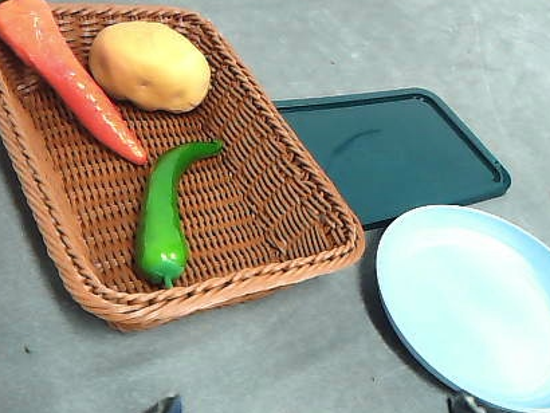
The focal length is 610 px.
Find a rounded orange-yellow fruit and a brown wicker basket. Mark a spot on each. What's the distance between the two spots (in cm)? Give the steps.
Rounded orange-yellow fruit: pixel (149, 66), depth: about 45.5 cm
Brown wicker basket: pixel (201, 216), depth: about 44.4 cm
Offset in the image plane: about 12.0 cm
Depth offset = 45.5 - 44.4 = 1.1 cm
Total distance = sqrt(offset in the image plane^2 + depth offset^2) = sqrt(12.0^2 + 1.1^2) = 12.1 cm
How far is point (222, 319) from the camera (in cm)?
41.0
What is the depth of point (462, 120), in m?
0.671
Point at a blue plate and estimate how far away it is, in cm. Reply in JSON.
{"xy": [492, 305], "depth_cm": 50.2}
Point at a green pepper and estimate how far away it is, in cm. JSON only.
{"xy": [162, 215], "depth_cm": 39.3}
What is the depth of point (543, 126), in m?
0.721
